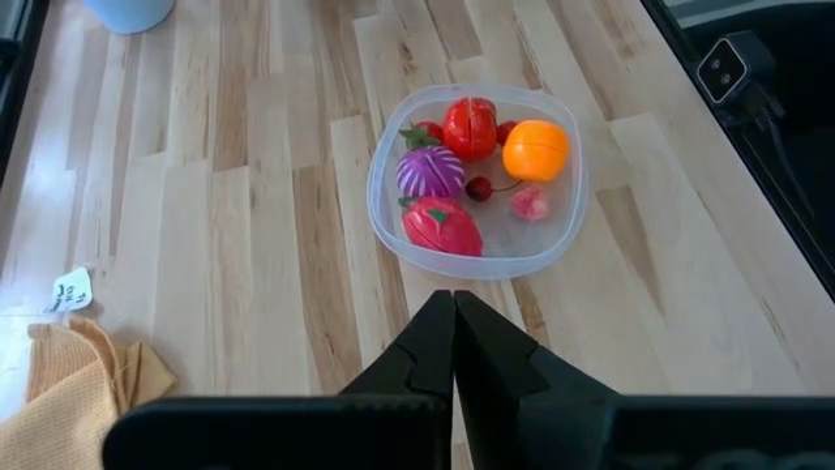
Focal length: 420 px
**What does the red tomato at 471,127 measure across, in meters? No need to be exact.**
Approx. 0.05 m.

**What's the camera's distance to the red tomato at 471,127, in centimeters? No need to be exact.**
Approx. 35 cm.

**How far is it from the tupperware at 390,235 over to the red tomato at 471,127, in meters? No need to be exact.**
Approx. 0.11 m.

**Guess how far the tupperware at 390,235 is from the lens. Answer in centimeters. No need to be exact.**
Approx. 36 cm.

